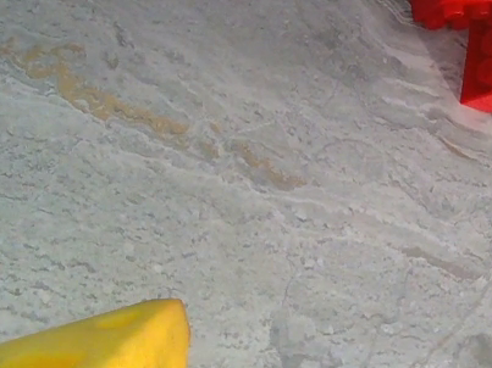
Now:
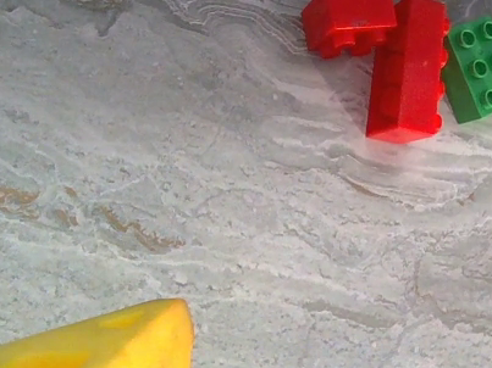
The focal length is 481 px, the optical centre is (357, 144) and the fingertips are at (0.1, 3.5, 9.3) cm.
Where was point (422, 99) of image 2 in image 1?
out of view
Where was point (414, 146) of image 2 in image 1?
out of view
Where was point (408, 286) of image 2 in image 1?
out of view
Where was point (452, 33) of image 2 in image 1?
out of view
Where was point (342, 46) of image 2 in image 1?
[450, 17]
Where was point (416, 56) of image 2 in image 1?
out of view
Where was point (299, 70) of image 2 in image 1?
[405, 38]
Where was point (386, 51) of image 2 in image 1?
[483, 26]
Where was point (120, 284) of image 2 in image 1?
[251, 214]
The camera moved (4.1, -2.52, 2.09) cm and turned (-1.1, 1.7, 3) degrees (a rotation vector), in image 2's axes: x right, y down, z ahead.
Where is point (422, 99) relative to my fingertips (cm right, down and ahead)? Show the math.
Same point in image 1: out of view, so can't triangulate
Estimated depth ≈ 21.1 cm
Right of the camera = (x - centre x) × depth / focal length = (422 - 357) × 21.1 / 481 = 2.9 cm
Down from the camera = (y - centre y) × depth / focal length = (99 - 144) × 21.1 / 481 = -2.0 cm
Offset = (right, down, depth) - fingertips = (2.9, -2.0, 21.1) - (0.1, 3.5, 9.3) = (2.8, -5.5, 11.8) cm
If I closed now, would that point be between the fingertips? no
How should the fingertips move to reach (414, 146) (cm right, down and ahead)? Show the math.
Same point in image 1: out of view, so can't triangulate
Estimated depth ≈ 24.3 cm
Right of the camera = (x - centre x) × depth / focal length = (414 - 357) × 24.3 / 481 = 2.9 cm
Down from the camera = (y - centre y) × depth / focal length = (146 - 144) × 24.3 / 481 = 0.1 cm
Offset = (right, down, depth) - fingertips = (2.9, 0.1, 24.3) - (0.1, 3.5, 9.3) = (2.8, -3.4, 15.0) cm
If I closed now, would that point be between the fingertips? no
